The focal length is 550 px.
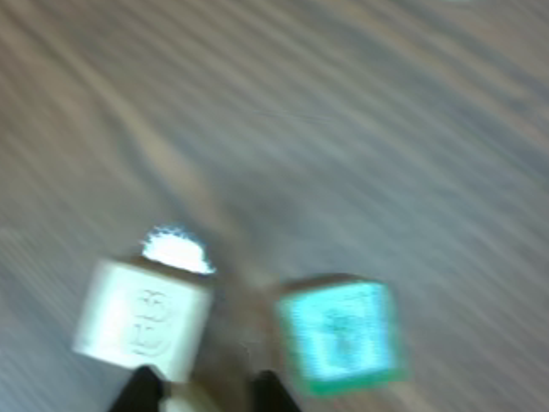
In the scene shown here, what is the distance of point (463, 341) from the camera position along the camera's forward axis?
0.650ft

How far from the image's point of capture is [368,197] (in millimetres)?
200

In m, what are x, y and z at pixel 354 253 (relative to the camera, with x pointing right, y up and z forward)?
(0.028, -0.017, 0.198)

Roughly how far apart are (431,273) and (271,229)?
0.058 meters

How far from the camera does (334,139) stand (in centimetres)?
20.1

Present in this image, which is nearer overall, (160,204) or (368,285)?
(368,285)

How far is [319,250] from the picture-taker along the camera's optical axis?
0.197 meters

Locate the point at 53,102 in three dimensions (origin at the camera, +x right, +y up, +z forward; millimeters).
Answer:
(-81, 38, 194)

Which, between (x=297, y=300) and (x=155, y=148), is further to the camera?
(x=155, y=148)

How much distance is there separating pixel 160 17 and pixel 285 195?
3.18 inches

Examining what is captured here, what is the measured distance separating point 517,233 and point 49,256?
0.545 ft

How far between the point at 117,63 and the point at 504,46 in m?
0.142

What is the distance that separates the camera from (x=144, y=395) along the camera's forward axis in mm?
80

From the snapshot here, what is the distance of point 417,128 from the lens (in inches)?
8.00

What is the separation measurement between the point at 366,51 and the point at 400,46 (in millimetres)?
13

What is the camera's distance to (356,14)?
0.673 ft

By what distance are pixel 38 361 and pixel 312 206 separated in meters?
0.111

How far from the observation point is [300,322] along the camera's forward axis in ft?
0.538

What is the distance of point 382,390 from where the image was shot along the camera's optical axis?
0.639ft

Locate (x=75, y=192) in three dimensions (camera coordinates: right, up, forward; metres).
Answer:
(-0.072, 0.005, 0.192)

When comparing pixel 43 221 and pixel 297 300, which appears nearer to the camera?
pixel 297 300
